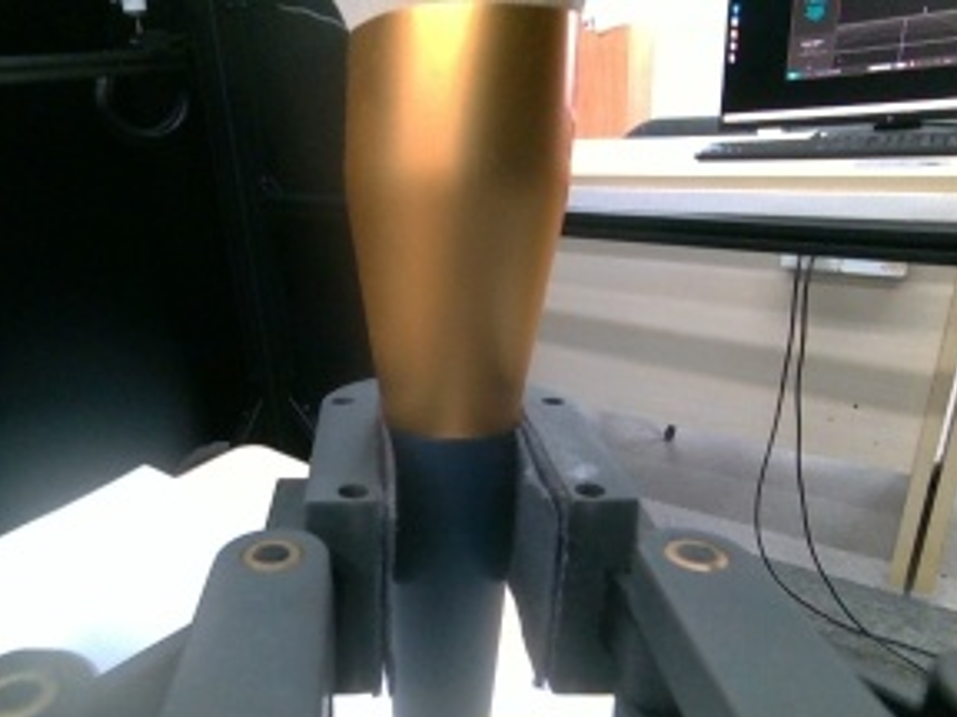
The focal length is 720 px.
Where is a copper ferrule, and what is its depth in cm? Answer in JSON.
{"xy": [456, 64], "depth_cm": 7.1}
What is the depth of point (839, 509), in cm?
135.8
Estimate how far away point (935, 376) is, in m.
1.121
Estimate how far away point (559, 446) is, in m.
0.086
